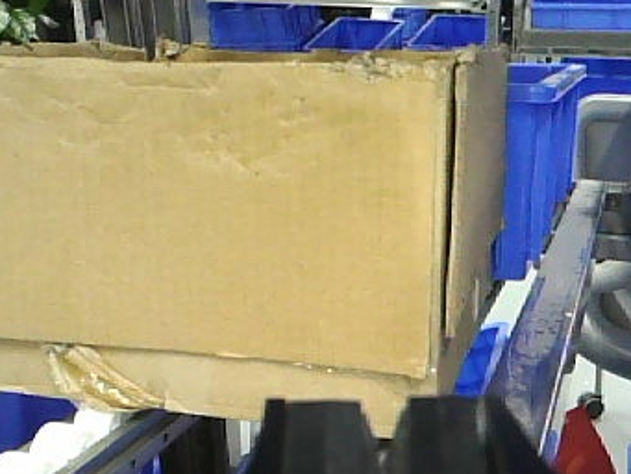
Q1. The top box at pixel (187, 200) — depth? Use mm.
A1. 463 mm

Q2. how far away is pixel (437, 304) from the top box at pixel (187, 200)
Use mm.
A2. 135 mm

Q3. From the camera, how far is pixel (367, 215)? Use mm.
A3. 437 mm

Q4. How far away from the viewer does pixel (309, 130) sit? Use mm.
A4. 436 mm

